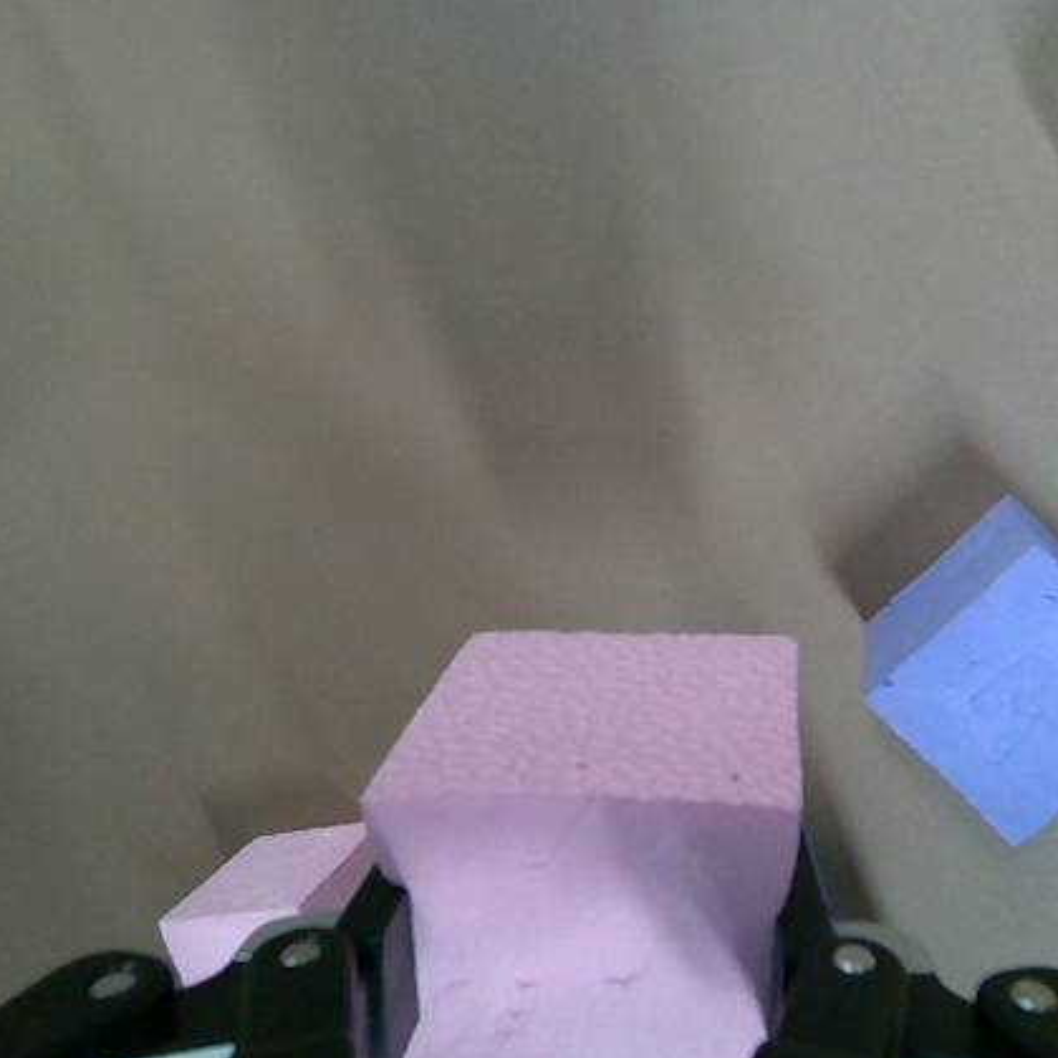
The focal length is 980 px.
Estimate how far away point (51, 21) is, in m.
0.329
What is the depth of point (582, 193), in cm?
30.3
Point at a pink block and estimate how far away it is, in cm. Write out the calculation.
Pixel: (587, 806)
Edge pixels: (397, 881), (789, 881)
Apparent size = 789 - 397 = 392 px
Physical size ≈ 5.3 cm
Distance from the camera = focal length · physical size / apparent size = 980 · 5.3 / 392 = 13.2 cm
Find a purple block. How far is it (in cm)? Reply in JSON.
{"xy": [1018, 675], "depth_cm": 25.1}
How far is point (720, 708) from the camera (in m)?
0.149
